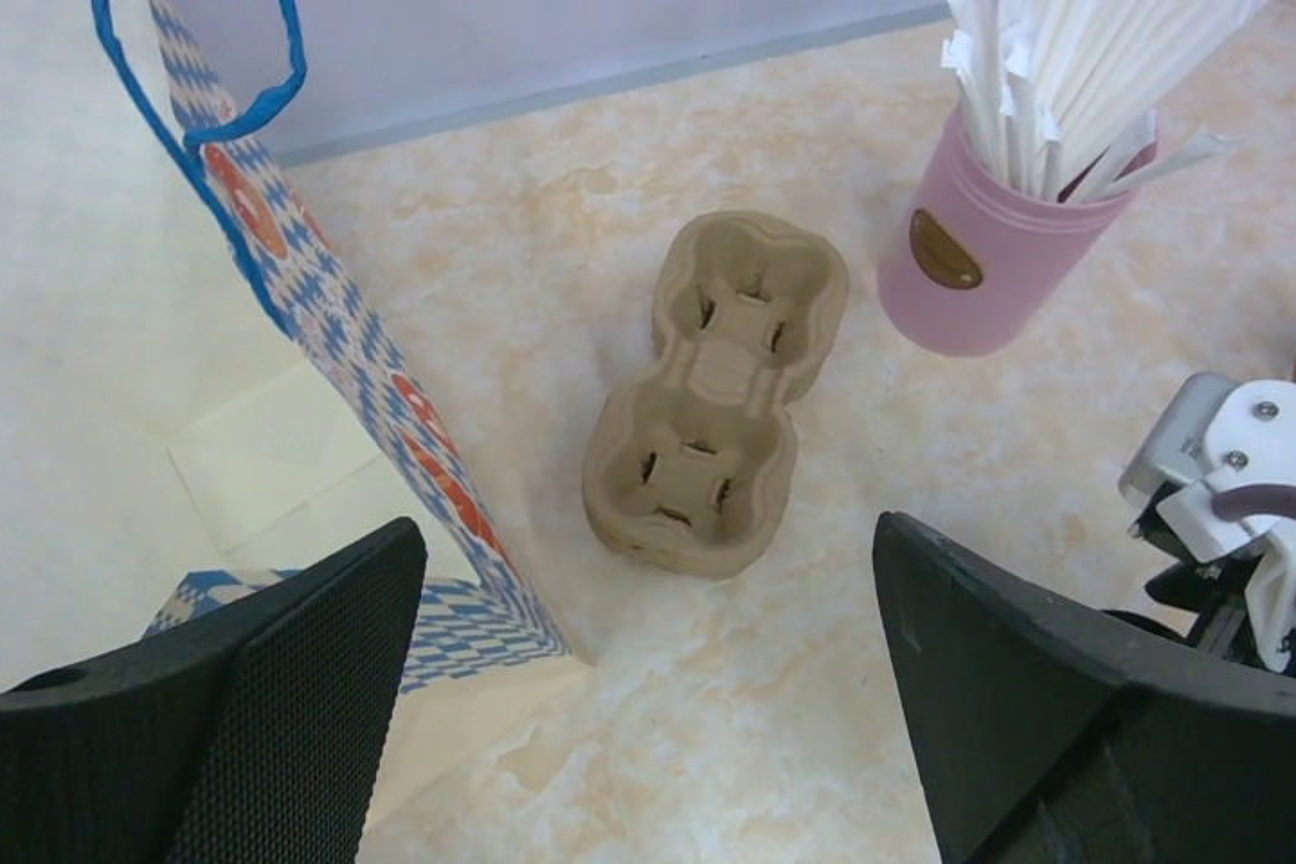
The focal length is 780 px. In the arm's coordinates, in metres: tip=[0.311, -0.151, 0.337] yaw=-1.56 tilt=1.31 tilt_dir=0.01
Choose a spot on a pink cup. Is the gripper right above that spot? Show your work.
Pink cup: at (992, 243)
Going straight down, the gripper lands at: (651, 710)
Error right in the picture: about 0.184 m
Error up in the picture: about 0.226 m
Picture right, in the arm's axes = (cos(yaw), sin(yaw)) = (cos(-1.56), sin(-1.56)) = (0.011, -1.000)
Picture up, in the arm's axes = (-sin(yaw), cos(yaw)) = (1.000, 0.011)
Move = error right * picture right + error up * picture up = 0.184 * (0.011, -1.000) + 0.226 * (1.000, 0.011) = (0.228, -0.182) m
Goal = tip + move = (0.311, -0.151) + (0.228, -0.182) = (0.539, -0.333) m
Distance to move = sqrt(0.228^2 + (-0.182)^2) = 0.292 m
Lined up (within 0.02 m)? 0.292 >= 0.02, so no
